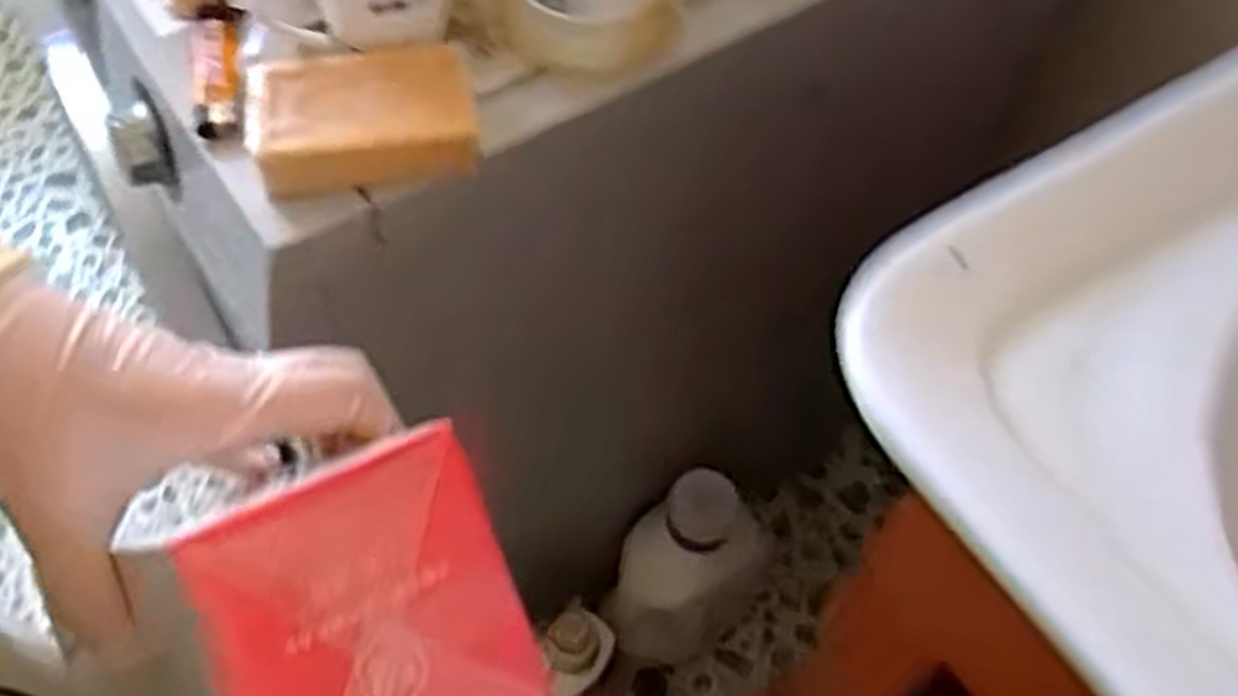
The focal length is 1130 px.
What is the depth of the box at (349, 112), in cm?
54.5
